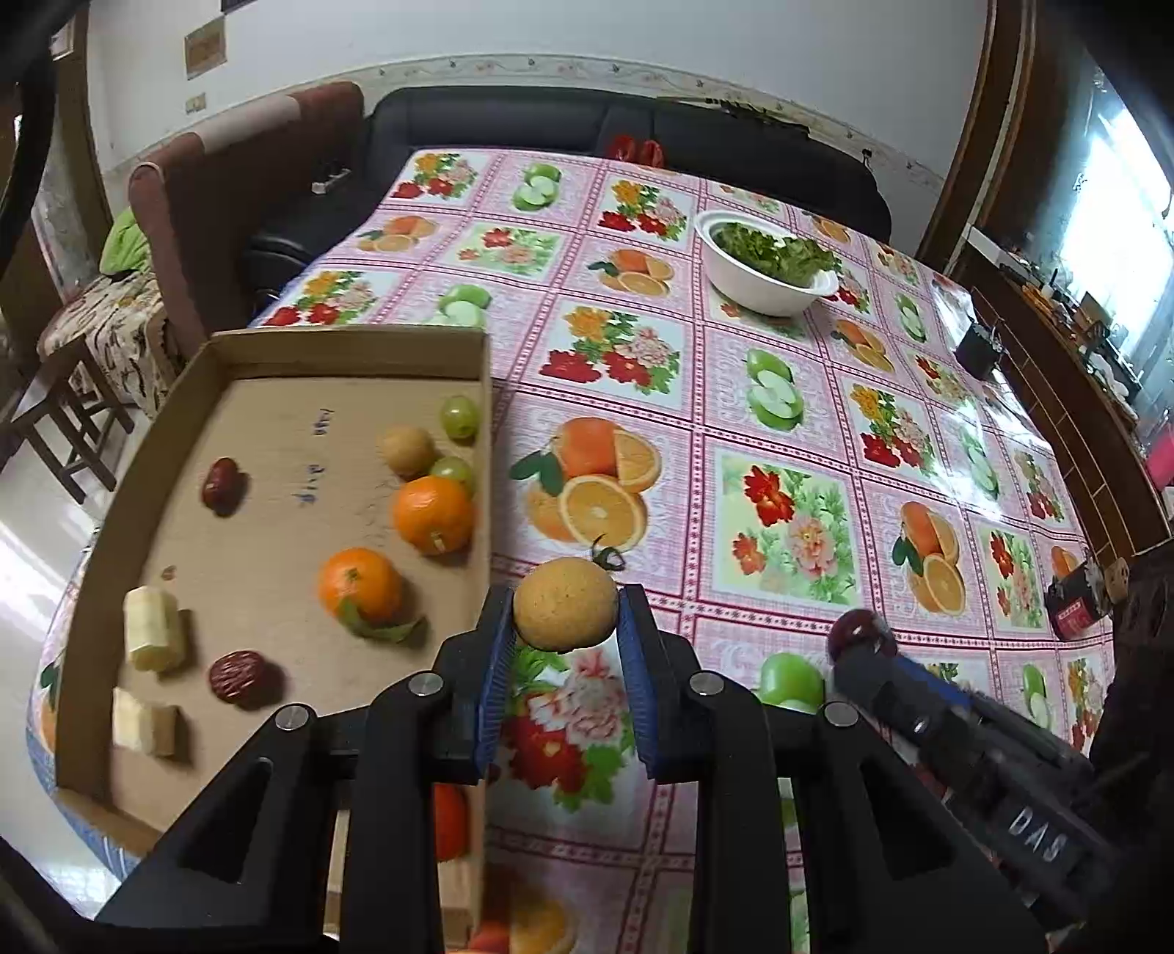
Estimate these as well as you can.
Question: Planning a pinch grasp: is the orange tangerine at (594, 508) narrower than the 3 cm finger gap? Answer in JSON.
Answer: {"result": false}

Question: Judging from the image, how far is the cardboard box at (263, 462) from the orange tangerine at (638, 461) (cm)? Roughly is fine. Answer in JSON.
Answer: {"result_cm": 22}

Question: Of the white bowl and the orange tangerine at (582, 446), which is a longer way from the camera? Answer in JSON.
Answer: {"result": "white bowl"}

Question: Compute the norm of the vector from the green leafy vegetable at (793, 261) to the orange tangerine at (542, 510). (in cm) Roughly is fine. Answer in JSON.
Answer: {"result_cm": 33}

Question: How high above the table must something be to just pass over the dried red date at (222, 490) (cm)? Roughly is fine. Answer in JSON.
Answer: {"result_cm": 3}

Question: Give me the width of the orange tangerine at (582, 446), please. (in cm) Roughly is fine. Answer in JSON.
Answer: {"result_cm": 4}

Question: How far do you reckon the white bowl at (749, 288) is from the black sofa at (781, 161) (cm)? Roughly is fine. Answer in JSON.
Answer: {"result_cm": 125}

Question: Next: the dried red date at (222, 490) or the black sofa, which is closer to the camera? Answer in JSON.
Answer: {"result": "dried red date"}

